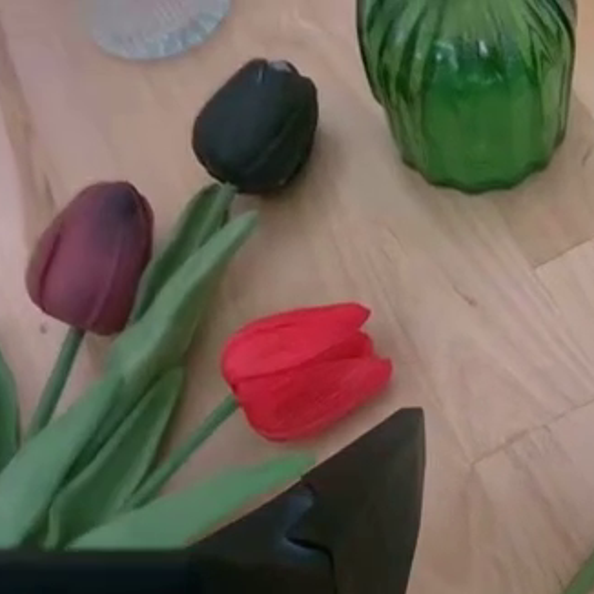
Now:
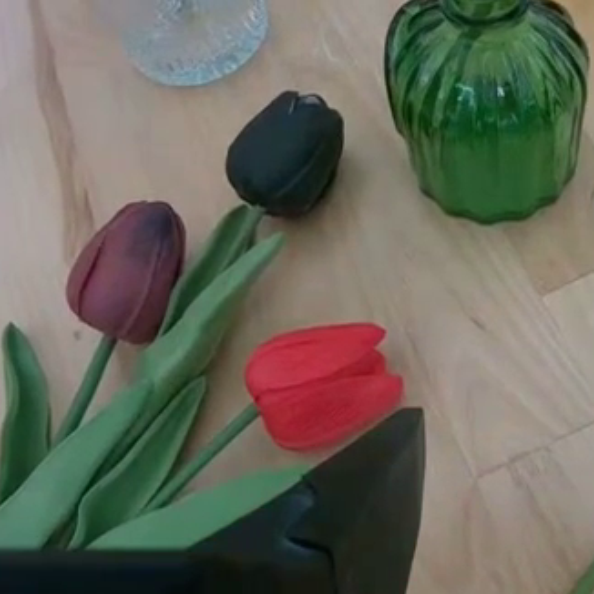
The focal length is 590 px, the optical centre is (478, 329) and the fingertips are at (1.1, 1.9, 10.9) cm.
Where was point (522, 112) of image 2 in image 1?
[507, 69]
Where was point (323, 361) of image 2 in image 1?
[305, 345]
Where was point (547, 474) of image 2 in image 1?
[547, 454]
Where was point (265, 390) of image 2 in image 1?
[243, 378]
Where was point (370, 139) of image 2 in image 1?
[346, 107]
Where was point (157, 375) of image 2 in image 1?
[128, 366]
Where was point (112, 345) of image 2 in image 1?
[79, 337]
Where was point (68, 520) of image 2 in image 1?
[43, 521]
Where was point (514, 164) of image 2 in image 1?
[501, 128]
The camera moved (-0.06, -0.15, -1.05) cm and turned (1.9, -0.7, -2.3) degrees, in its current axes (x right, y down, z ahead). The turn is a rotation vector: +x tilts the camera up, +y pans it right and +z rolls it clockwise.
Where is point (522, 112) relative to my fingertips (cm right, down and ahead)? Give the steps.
Same point in image 1: (507, 69)
Lens distortion: small
Without the rotation = (507, 69) rotated by (-1.9, 0.7, 2.3) degrees = (524, 93)
Parallax in y = 93 - 112 = -19 px
Pixels from centre = 93 - 329 = -236 px
Depth = (focal length · move down - pixels from centre · move ahead) / parallax = (590 · (-0.15) - (-236) · (-1.05)) / (-19) = (-88.5 - 247.8) / (-19) = -336.3 / (-19) = 17.7 cm
Right of the camera = (x - centre x) · depth / focal length = (522 - 478) · 17.7 / 590 = 1.3 cm
Down from the camera = (y - centre y) · depth / focal length = (112 - 329) · 17.7 / 590 = -6.5 cm
Offset = (right, down, depth) - fingertips = (1.3, -6.5, 17.7) - (1.1, 1.9, 10.9) = (0.2, -8.4, 6.8) cm
Between the fingers? no
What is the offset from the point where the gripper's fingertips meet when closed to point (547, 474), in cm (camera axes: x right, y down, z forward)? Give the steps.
Same point in image 1: (547, 454)
Lens distortion: small
Without the rotation = (547, 454) rotated by (-1.9, 0.7, 2.3) degrees = (549, 478)
Parallax in y = 478 - 474 = 4 px, too small to triangulate
Depth ≈ 18.0 cm
Right of the camera = (x - centre x) · depth / focal length = (547 - 478) · 18.0 / 590 = 2.1 cm
Down from the camera = (y - centre y) · depth / focal length = (474 - 329) · 18.0 / 590 = 4.4 cm
Offset = (right, down, depth) - fingertips = (2.1, 4.4, 18.0) - (1.1, 1.9, 10.9) = (1.0, 2.5, 7.1) cm
Between the fingers? no
